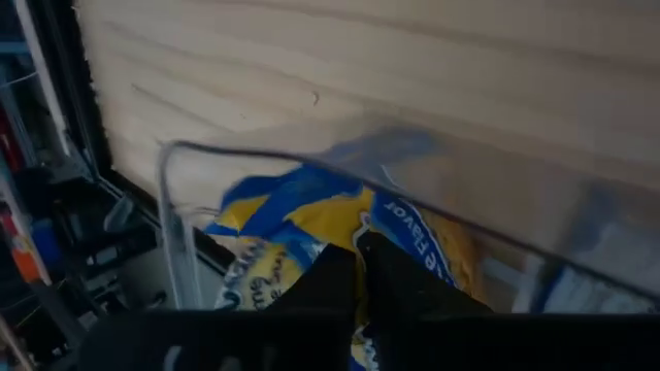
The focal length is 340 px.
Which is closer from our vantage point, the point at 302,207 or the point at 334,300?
the point at 334,300

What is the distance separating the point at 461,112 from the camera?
15.4 centimetres

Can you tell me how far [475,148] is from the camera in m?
0.156

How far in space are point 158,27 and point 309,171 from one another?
0.770 feet

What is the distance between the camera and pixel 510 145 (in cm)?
14.7

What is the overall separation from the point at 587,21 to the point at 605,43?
1.0cm

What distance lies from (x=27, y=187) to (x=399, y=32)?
296.5 centimetres

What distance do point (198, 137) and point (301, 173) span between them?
200mm

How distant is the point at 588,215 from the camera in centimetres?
13.8

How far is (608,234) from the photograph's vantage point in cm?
13.6

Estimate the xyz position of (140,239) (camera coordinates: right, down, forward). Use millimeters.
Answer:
(-1548, 409, 2681)

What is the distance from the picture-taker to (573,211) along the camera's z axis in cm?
14.1

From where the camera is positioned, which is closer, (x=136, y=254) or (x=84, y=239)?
(x=84, y=239)

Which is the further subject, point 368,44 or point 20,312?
point 20,312

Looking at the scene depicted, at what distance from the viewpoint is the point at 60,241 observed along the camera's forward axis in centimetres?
236.0

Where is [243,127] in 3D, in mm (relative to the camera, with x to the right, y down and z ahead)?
(-67, -47, 252)

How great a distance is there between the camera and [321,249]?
3.97 inches
